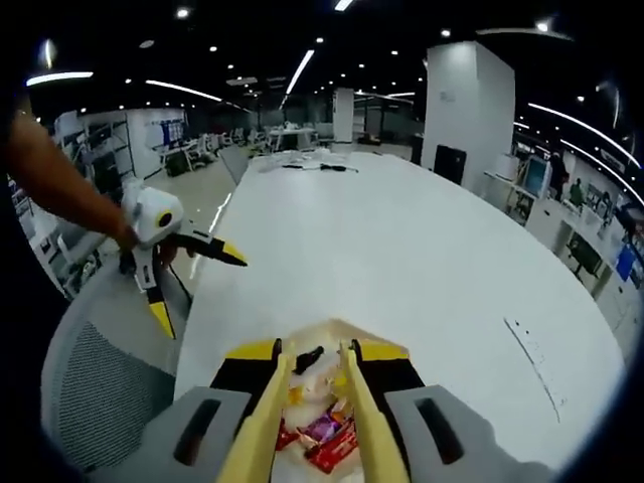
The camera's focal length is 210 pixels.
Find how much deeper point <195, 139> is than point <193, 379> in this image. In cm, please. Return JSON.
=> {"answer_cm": 423.3}
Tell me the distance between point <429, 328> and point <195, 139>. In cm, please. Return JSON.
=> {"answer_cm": 616.3}
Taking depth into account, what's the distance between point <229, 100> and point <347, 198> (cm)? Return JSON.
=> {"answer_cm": 643.8}
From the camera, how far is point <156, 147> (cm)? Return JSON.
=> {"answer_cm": 418.9}
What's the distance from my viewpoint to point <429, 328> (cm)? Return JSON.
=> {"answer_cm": 29.7}
